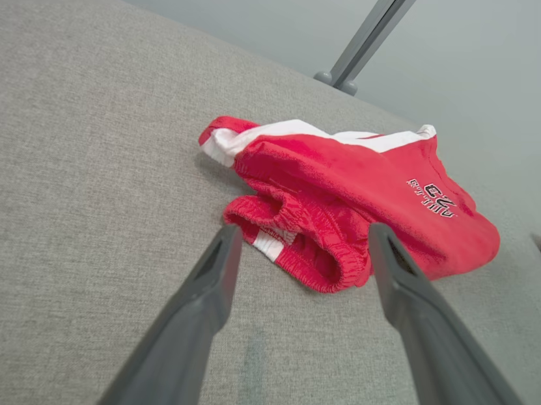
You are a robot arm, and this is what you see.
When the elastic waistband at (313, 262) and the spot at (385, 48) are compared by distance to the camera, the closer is the elastic waistband at (313, 262).
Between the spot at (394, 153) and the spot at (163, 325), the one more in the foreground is the spot at (163, 325).
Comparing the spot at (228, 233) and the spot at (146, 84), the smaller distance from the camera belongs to the spot at (228, 233).
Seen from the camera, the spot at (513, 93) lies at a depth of 70.6 cm.
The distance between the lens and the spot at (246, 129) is 21.2 cm.
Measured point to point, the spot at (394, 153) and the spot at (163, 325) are 28.9 cm apart.
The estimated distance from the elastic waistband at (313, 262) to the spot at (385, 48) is 59.3 cm.
